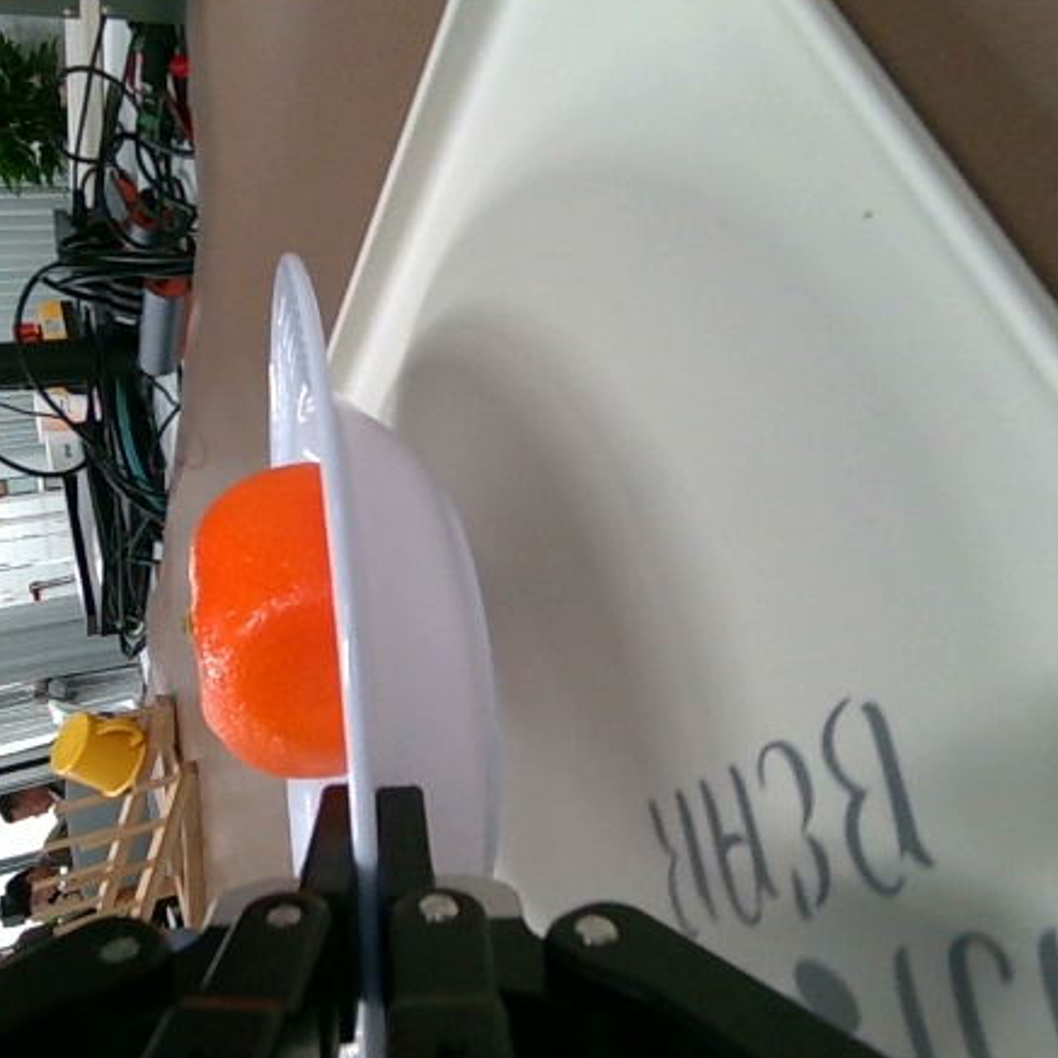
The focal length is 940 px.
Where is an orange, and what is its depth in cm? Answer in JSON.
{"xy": [267, 645], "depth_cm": 20.6}
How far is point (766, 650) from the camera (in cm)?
17.2
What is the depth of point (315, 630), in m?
0.204
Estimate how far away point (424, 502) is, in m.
0.194
